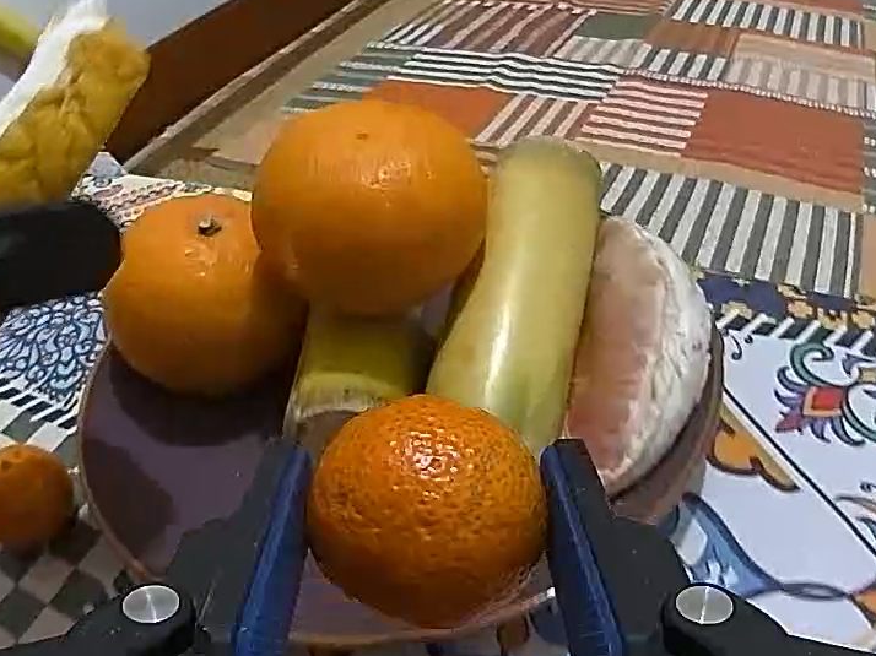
If you were aiming the camera, would you swing it right or left to put the patchwork cloth @ (798,137) dead centre? Return JSON.
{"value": "right"}
Is the patchwork cloth @ (798,137) more or less of a hazard to an arm working on the right side of the view than to one on the left? Return JSON.
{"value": "more"}
